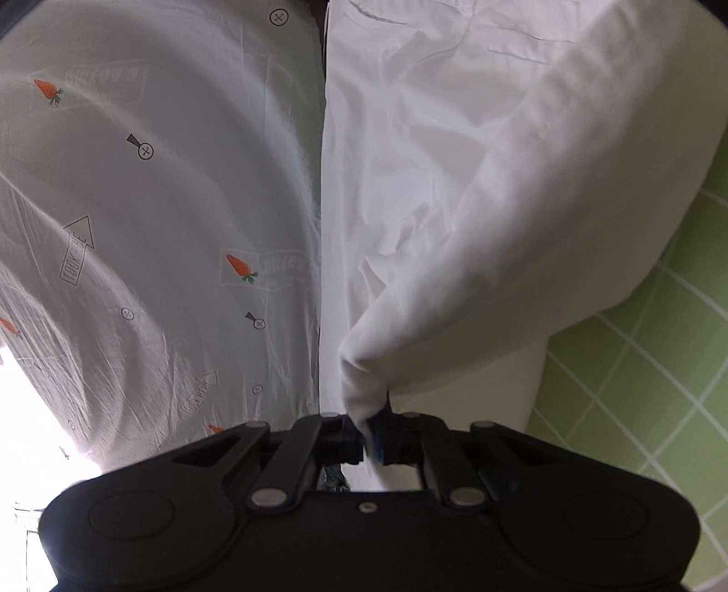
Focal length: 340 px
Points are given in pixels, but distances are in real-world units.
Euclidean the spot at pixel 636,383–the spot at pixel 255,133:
532 millimeters
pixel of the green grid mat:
637,364
